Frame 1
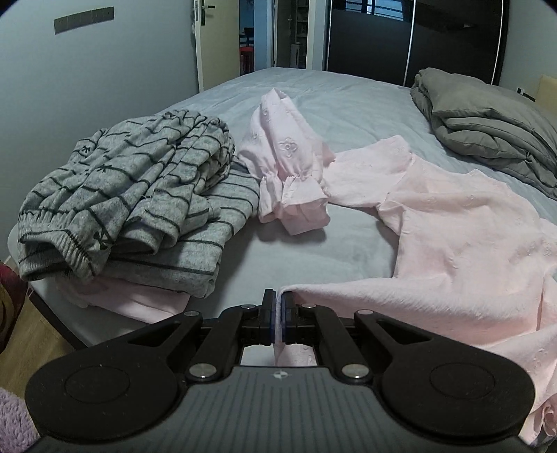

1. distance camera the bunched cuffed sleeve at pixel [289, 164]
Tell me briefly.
It's about 31.9 cm away.
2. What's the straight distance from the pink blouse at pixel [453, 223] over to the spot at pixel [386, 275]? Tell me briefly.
About 14.1 cm apart.
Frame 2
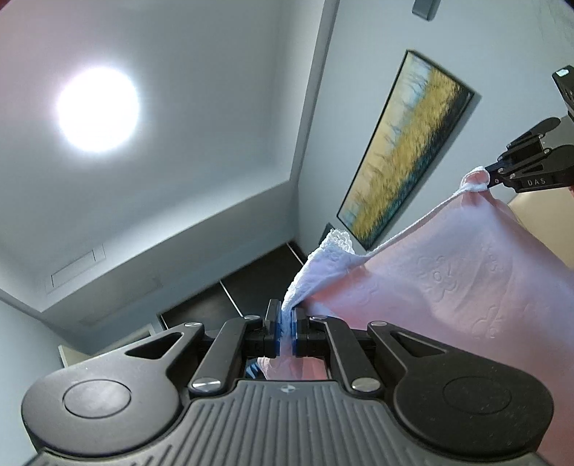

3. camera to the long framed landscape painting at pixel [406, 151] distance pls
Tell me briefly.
About 139.2 cm from the camera.
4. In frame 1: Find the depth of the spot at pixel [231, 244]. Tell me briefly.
31.7 cm from the camera.
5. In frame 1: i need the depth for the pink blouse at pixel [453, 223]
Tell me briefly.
The depth is 31.2 cm.
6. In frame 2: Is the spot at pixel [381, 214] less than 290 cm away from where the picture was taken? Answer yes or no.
yes
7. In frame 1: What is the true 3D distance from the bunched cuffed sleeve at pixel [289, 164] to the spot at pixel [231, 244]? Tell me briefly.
Straight line: 12.4 cm.
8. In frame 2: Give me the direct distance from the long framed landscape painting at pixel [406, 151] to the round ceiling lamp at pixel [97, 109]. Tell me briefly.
About 184.4 cm, straight-line.
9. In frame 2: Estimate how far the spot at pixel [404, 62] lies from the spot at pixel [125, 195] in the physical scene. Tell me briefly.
~207.1 cm
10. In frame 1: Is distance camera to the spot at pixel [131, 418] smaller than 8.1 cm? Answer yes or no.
yes
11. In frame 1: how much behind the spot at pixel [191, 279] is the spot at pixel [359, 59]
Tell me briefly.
Something like 179.7 cm.
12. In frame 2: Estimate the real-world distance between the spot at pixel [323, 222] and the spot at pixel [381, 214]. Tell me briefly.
roughly 84.7 cm
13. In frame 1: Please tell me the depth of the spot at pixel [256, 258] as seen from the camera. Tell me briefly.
It's roughly 30.3 cm from the lens.
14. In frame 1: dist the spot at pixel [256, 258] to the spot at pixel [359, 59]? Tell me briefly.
Close to 252.3 cm.
